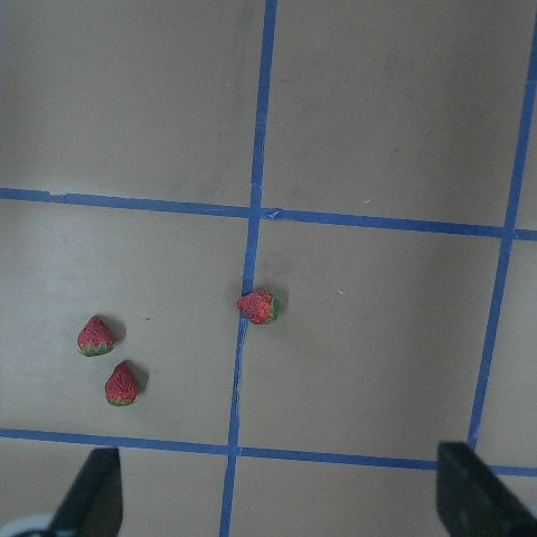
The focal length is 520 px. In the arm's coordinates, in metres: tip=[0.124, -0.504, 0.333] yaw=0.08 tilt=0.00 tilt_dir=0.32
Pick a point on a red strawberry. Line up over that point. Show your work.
Red strawberry: pixel (121, 386)
Going straight down, the gripper lands at: (252, 297)
Offset right in the picture ~ -0.125 m
Offset up in the picture ~ -0.081 m
Picture right, in the arm's axes = (cos(yaw), sin(yaw)) = (cos(0.08), sin(0.08)) = (0.997, 0.080)
Picture up, in the arm's axes = (-sin(yaw), cos(yaw)) = (-0.080, 0.997)
Move = offset right * picture right + offset up * picture up = -0.125 * (0.997, 0.080) + (-0.081) * (-0.080, 0.997) = (-0.118, -0.091) m
Goal = tip + move = (0.124, -0.504) + (-0.118, -0.091) = (0.006, -0.595) m
Distance to move = sqrt((-0.118)**2 + (-0.091)**2) = 0.149 m
Lined up to begin with (within 0.02 m)? 0.149 >= 0.02, so no
